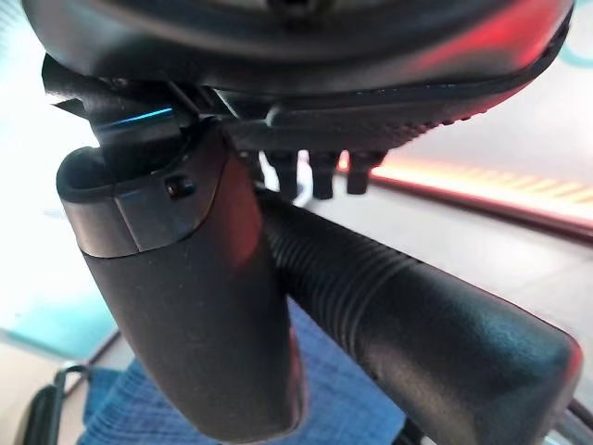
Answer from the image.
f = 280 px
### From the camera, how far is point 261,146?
Somewhere near 9.3 cm.

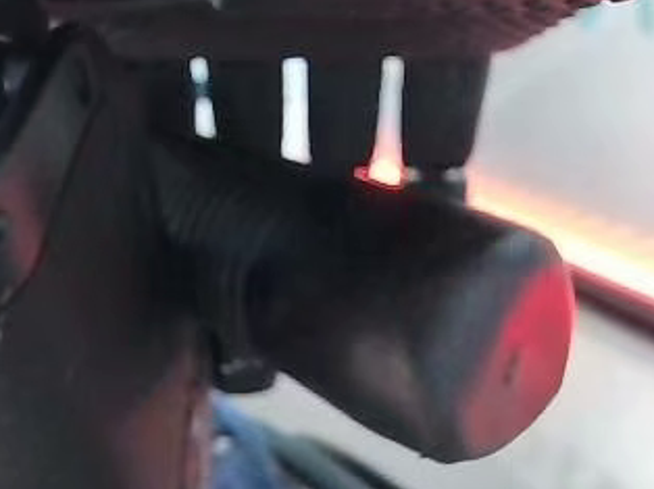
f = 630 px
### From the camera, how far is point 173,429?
Somewhere near 8.0 cm.

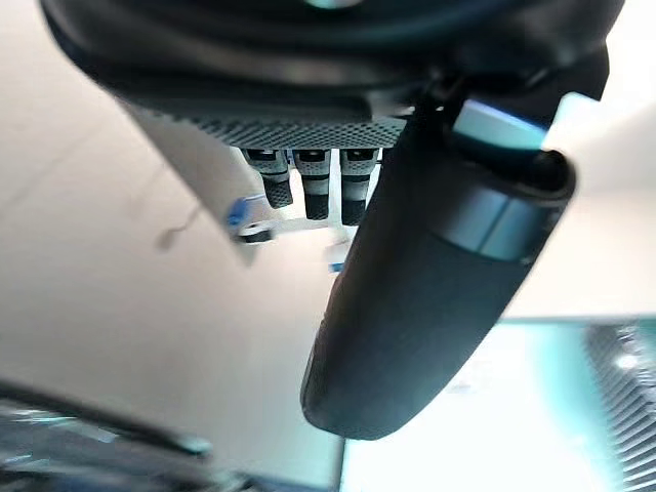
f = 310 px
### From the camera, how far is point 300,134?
Somewhere near 7.6 cm.

